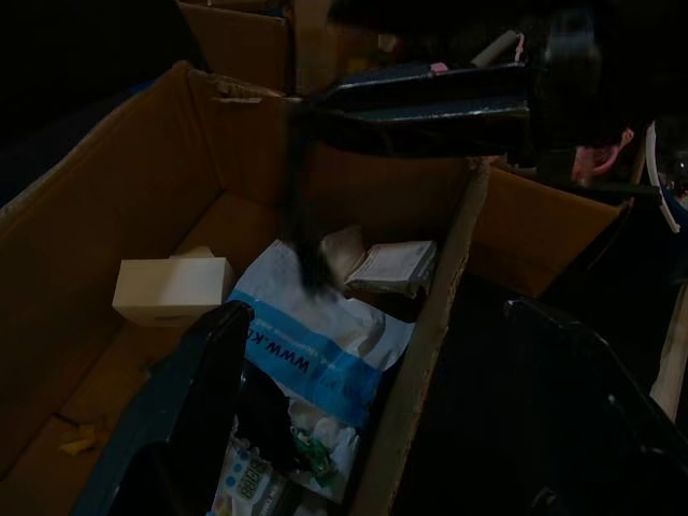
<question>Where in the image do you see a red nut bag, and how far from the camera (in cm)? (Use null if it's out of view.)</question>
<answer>null</answer>
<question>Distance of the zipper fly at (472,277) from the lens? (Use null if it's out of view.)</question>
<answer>null</answer>
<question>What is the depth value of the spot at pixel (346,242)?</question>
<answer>42.0 cm.</answer>
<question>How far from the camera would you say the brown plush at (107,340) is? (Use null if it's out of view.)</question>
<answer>null</answer>
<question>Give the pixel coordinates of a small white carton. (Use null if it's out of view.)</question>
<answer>(173,291)</answer>
